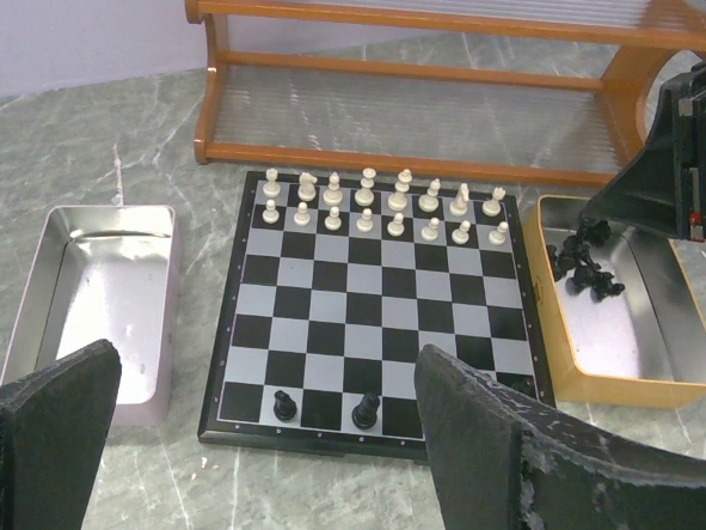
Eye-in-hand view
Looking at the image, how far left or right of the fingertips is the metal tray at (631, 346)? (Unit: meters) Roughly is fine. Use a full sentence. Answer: With respect to the gripper tips, the lateral displacement of the metal tray at (631, 346) is 0.31 m to the right.
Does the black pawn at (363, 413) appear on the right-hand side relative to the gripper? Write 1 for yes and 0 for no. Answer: 1
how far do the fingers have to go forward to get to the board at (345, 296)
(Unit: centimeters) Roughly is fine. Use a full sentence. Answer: Looking down the gripper's axis, the fingertips are behind the board at (345, 296) by 21 cm.
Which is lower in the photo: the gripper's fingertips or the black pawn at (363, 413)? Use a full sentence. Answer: The black pawn at (363, 413) is lower in the photo.
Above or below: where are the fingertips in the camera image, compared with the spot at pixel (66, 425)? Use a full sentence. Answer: In the camera image, the fingertips are above the spot at pixel (66, 425).
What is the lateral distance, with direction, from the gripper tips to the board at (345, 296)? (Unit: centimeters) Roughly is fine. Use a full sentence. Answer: Laterally, the board at (345, 296) lies away from the gripper tips by 6 cm to the right.
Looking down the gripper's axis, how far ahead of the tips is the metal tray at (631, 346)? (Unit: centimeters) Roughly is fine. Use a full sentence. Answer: Along the tool axis, the metal tray at (631, 346) sits beyond the tool tip by 17 cm.
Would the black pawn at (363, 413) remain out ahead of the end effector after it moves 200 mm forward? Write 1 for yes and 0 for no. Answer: 0
